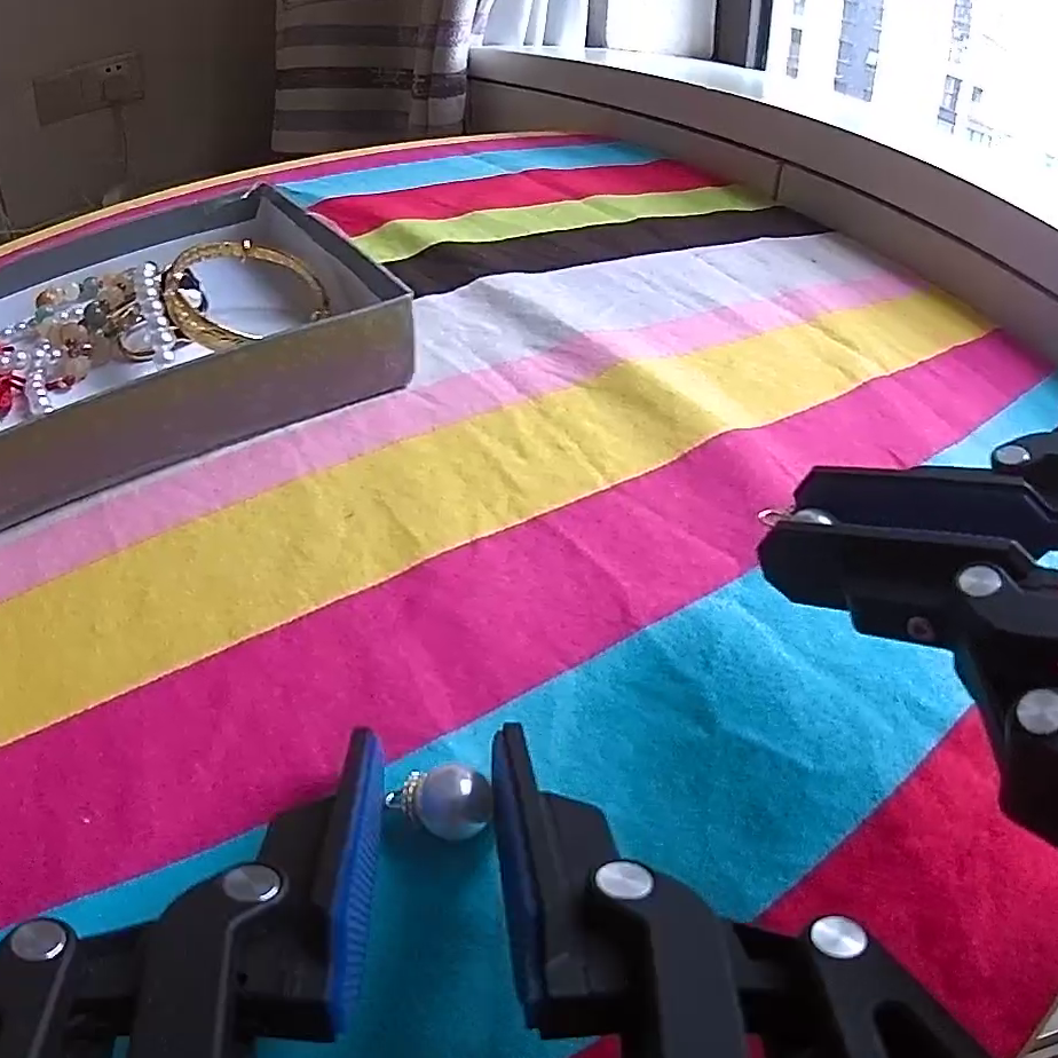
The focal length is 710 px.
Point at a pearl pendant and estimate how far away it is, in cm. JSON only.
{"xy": [450, 800], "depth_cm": 11.8}
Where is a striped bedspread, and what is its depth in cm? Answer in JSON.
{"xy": [557, 466], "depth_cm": 19.5}
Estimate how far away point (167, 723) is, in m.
0.139
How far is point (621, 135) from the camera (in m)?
0.508
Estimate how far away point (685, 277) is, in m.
0.292
